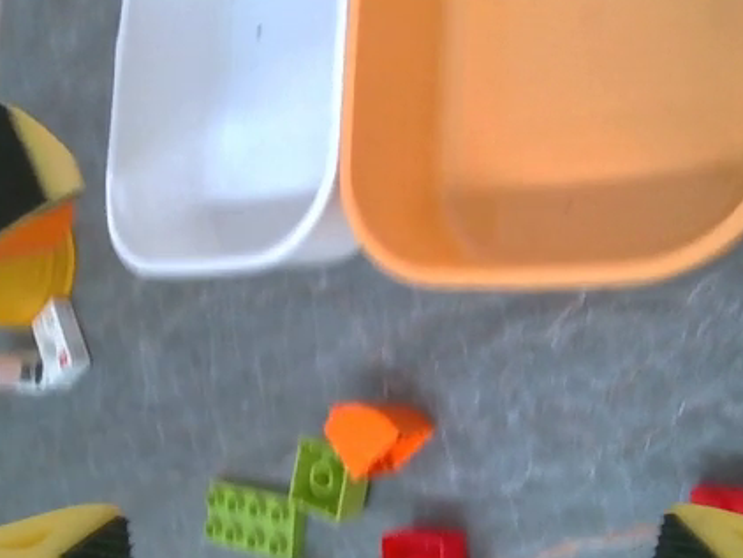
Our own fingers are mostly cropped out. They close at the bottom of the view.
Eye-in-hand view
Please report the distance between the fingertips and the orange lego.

roughly 20.8 cm

